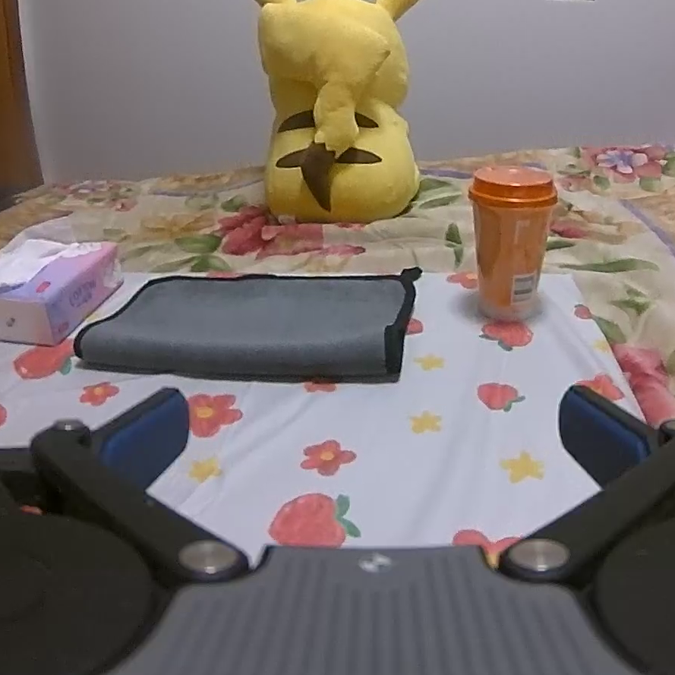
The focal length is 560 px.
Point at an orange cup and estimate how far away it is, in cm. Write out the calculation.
Pixel: (511, 198)
Opposite edges: (476, 242), (546, 242)
Size in the image = 546 - 476 = 70 px
Actual size ~ 6.5 cm
Distance = focal length * actual size / size in the image = 560 * 6.5 / 70 = 52.0 cm
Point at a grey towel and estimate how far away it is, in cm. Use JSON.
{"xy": [283, 329], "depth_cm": 50.8}
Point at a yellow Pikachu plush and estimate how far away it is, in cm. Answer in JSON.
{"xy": [334, 61], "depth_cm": 75.3}
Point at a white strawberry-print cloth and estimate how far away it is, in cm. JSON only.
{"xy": [452, 452], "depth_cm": 36.4}
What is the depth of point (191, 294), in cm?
59.1
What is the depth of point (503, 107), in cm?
177.8
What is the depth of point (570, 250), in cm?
71.5
